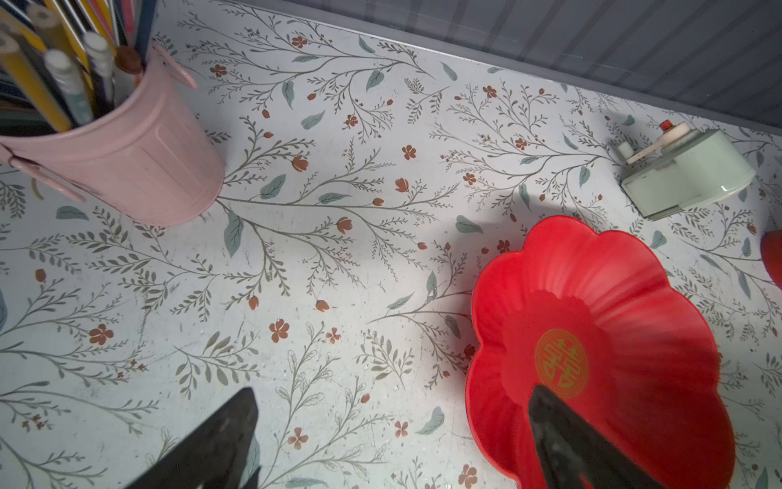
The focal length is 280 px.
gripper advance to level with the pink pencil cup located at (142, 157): 11 centimeters.
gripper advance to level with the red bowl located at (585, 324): 16 centimeters.
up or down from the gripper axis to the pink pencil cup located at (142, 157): Up.
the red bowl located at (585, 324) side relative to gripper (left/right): Right.
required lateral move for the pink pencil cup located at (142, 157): Left.
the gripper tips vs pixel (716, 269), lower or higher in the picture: Lower.
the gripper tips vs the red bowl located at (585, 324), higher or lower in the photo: Lower.
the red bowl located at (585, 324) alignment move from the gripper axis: 21 centimeters to the right / 11 centimeters down.
